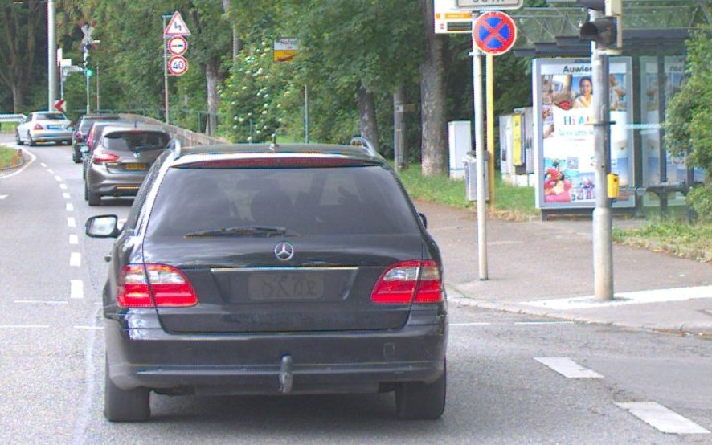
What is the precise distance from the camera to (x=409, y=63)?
5138 centimetres

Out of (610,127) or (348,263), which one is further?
(610,127)

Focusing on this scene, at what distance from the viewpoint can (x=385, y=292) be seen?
43.2 feet

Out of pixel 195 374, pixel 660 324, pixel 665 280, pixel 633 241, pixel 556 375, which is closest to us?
pixel 195 374

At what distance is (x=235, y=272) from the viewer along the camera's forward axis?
42.7ft

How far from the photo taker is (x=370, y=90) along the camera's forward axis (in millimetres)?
61692

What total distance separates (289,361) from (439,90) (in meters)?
49.2

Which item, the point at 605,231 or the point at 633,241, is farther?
the point at 605,231

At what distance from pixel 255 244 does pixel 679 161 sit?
23277 millimetres

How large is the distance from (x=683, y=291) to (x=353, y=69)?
119 ft

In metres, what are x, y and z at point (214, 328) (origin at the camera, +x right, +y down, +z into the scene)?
(-0.68, 0.50, 13.09)

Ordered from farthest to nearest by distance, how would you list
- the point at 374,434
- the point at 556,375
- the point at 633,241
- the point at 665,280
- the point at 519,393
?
the point at 633,241 > the point at 665,280 > the point at 556,375 > the point at 519,393 > the point at 374,434

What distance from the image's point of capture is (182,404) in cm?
1402

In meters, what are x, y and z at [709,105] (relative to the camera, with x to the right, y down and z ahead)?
(4.05, -1.33, 31.56)

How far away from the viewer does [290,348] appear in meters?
13.1

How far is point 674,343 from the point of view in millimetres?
20333

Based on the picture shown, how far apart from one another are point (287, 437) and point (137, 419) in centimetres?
78

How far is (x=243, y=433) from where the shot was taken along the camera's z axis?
1404 centimetres

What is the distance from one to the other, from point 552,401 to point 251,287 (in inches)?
126

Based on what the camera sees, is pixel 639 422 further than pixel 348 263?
Yes

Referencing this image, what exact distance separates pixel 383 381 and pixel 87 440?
1.63 metres

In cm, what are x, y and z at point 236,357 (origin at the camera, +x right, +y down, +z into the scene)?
(-57, 64, 1316)

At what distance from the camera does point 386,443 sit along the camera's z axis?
1356cm
